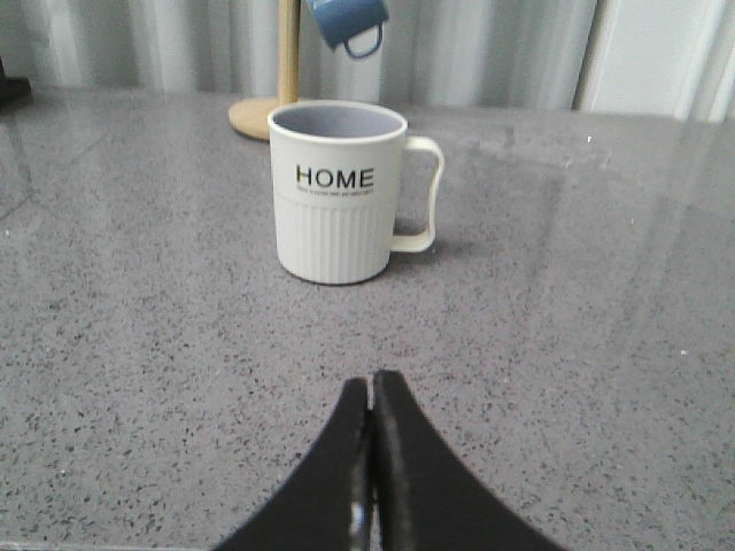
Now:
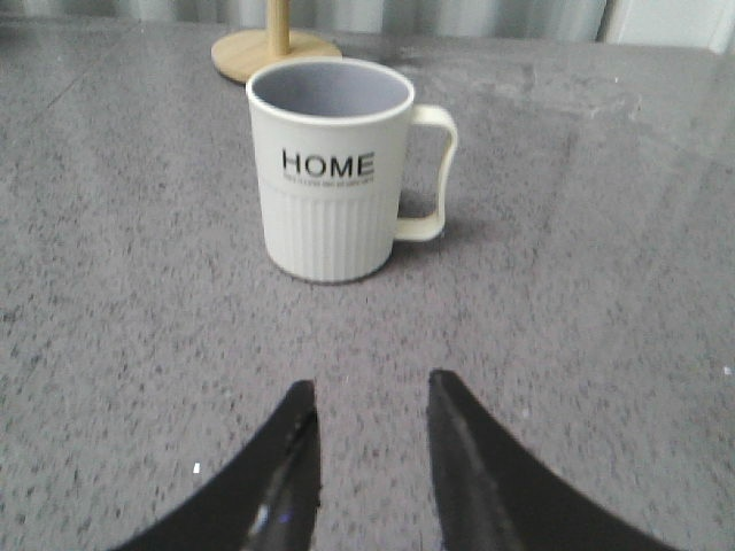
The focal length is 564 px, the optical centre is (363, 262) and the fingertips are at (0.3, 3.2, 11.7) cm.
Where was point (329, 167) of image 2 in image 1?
[335, 179]
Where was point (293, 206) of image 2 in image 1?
[304, 213]
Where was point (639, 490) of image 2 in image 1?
[603, 436]
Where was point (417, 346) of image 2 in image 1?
[411, 331]
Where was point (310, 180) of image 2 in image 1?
[320, 191]
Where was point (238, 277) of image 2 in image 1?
[254, 280]
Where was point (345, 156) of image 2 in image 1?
[349, 170]
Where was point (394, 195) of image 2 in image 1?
[391, 209]
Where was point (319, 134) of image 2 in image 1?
[328, 151]
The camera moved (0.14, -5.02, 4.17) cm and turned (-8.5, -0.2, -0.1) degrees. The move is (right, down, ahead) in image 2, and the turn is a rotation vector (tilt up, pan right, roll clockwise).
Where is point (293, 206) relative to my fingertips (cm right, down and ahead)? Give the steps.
Same point in image 1: (304, 213)
Lens distortion: small
Corrected for the turn = (304, 213) rotated by (8.5, 0.2, 0.1) degrees = (305, 127)
Parallax in y = 127 - 206 = -79 px
Pixels from centre = 127 - 262 = -135 px
Depth = (focal length · move down - pixels from centre · move ahead) / parallax = (564 · (-5.02) - (-135) · 4.17) / (-79) = (-2831.28 - (-562.95)) / (-79) = -2268.33 / (-79) = 28.7 cm
Right of the camera = (x - centre x) · depth / focal length = (293 - 363) · 28.7 / 564 = -3.6 cm
Down from the camera = (y - centre y) · depth / focal length = (206 - 262) · 28.7 / 564 = -2.8 cm
From the fingertips = (right, down, depth) - fingertips = (-3.6, -2.8, 28.7) - (0.3, 3.2, 11.7) = (-3.9, -6.0, 17.0) cm
Between the fingers? no
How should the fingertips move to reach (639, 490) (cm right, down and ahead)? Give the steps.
Same point in image 1: (603, 436)
Lens distortion: small
Corrected for the turn = (603, 436) rotated by (8.5, 0.2, 0.1) degrees = (597, 348)
Parallax in y = 348 - 490 = -142 px
Pixels from centre = 348 - 262 = 86 px
Depth = (focal length · move down - pixels from centre · move ahead) / parallax = (564 · (-5.02) - 86 · 4.17) / (-142) = (-2831.28 - 358.62) / (-142) = -3189.9 / (-142) = 22.5 cm
Right of the camera ≈ 10.8 cm
Down from the camera ≈ 9.0 cm
From the fingertips = (right, down, depth) - fingertips = (10.8, 9.0, 22.5) - (0.3, 3.2, 11.7) = (10.5, 5.8, 10.8) cm
Between the fingers? no
